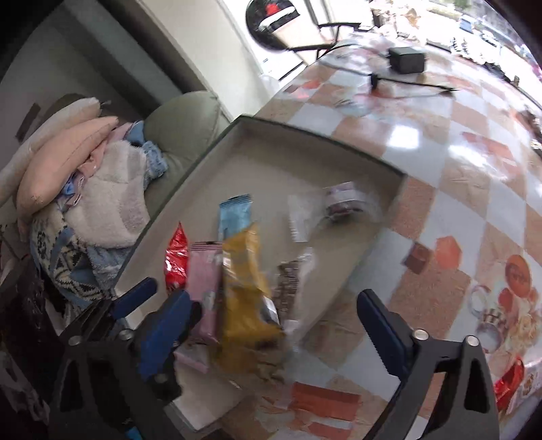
[request] For this image, determine the depth of the blurred gold packet at [244, 291]. Answer in cm. Round it.
[reply] 15 cm
[request] Could you tell me how far apart the point at [397, 166] and the tray at [305, 162] really are in cm? Round it.
[reply] 10 cm
[request] How much farther off is the point at [397, 151] than the point at [209, 369] in cm? Round it.
[reply] 3 cm
